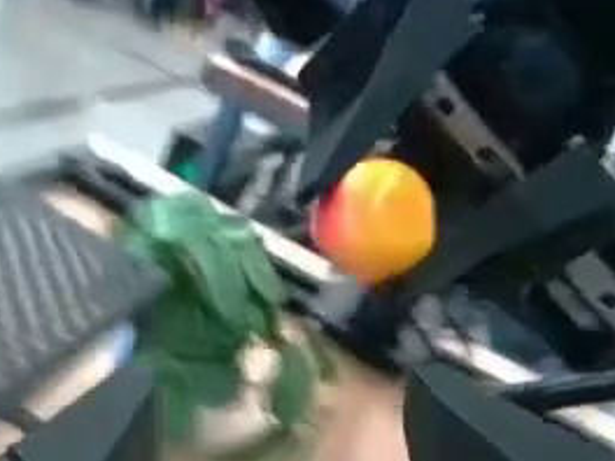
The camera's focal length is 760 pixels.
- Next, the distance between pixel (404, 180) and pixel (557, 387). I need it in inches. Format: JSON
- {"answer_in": 23.7}
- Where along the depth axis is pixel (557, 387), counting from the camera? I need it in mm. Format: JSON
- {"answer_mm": 739}
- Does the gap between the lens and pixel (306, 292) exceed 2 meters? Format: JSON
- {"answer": false}
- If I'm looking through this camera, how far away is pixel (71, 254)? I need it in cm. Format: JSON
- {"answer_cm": 40.2}
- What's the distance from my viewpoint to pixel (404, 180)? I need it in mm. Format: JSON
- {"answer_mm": 197}
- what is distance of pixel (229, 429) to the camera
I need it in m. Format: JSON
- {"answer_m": 0.512}
